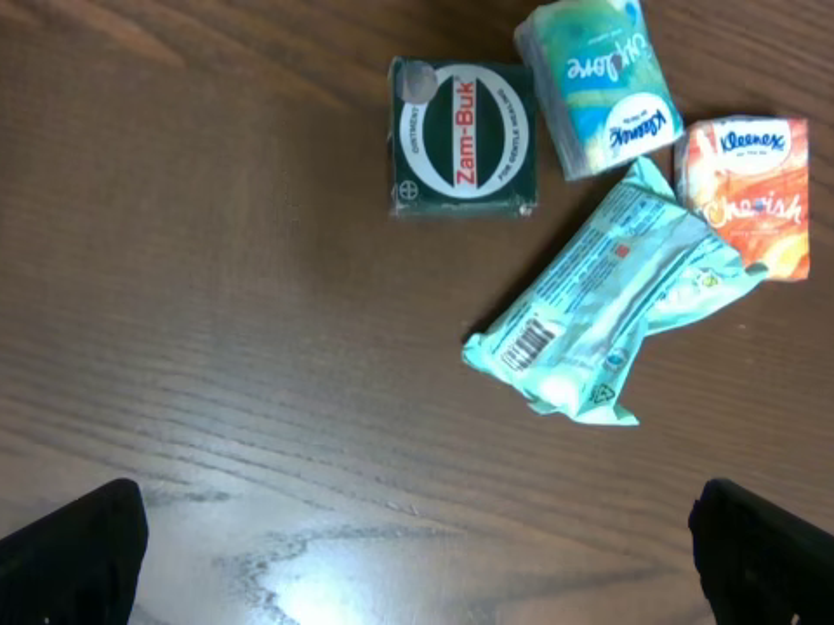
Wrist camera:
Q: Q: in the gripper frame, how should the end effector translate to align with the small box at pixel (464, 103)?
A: Right: 2.0 centimetres and up: 4.7 centimetres
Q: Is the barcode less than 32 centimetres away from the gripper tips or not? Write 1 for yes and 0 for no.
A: 1
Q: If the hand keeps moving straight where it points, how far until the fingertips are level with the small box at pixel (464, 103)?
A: 18.2 centimetres
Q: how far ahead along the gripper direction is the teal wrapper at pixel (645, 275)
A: 15.3 centimetres
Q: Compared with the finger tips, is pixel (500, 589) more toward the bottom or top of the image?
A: Bottom
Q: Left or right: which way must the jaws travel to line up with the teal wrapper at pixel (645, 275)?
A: Right
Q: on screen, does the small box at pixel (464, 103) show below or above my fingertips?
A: Above
